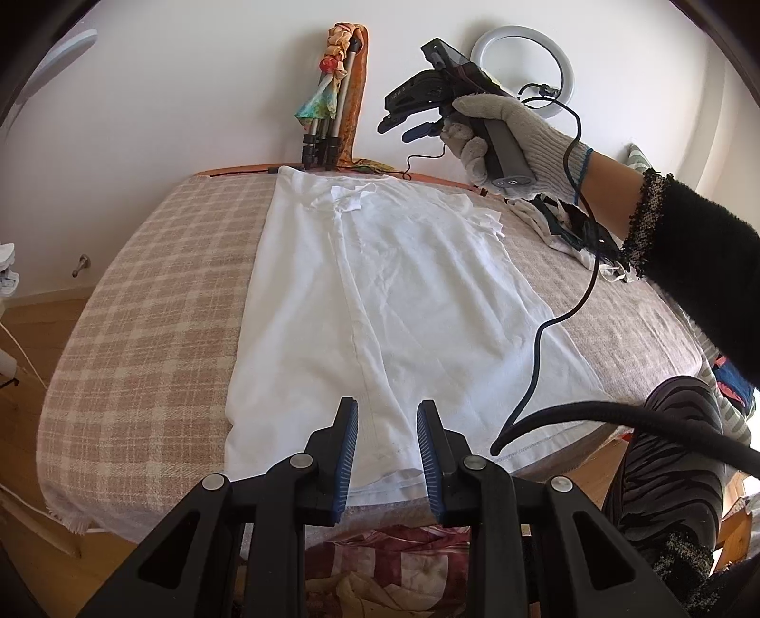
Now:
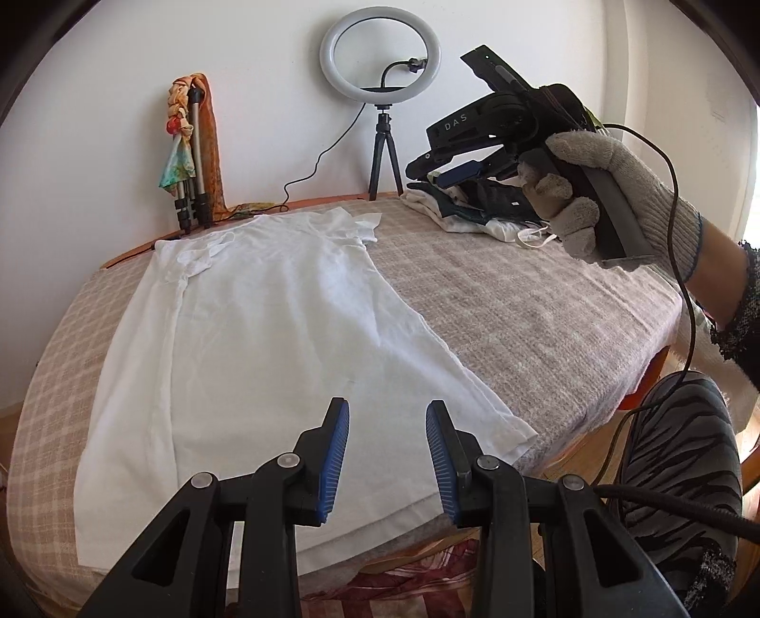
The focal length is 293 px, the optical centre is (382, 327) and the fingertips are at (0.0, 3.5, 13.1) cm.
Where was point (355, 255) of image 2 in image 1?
[493, 243]
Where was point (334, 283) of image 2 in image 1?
[486, 262]
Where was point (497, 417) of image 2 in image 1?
[598, 390]
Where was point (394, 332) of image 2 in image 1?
[537, 315]
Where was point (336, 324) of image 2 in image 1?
[503, 298]
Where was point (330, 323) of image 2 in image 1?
[498, 295]
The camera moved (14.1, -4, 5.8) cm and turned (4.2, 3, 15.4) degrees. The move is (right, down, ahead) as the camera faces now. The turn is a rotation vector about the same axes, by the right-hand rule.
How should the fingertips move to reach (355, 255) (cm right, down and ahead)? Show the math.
Match in image 1: (493, 243)
Lens distortion: too large to triangulate
Estimated depth ≈ 35.2 cm
Right of the camera ≈ -3.4 cm
Down from the camera ≈ -9.0 cm
Offset = (right, down, depth) − fingertips = (-3.4, -9.0, 35.2) − (0.0, 3.5, 13.1) = (-3.4, -12.5, 22.1) cm
Between the fingers? no
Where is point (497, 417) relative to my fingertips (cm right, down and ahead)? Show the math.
Match in image 1: (598, 390)
Lens distortion: too large to triangulate
Estimated depth ≈ 18.5 cm
Right of the camera ≈ 7.9 cm
Down from the camera ≈ 6.2 cm
Offset = (right, down, depth) − fingertips = (7.9, 6.2, 18.5) − (0.0, 3.5, 13.1) = (7.9, 2.7, 5.4) cm
Between the fingers? no
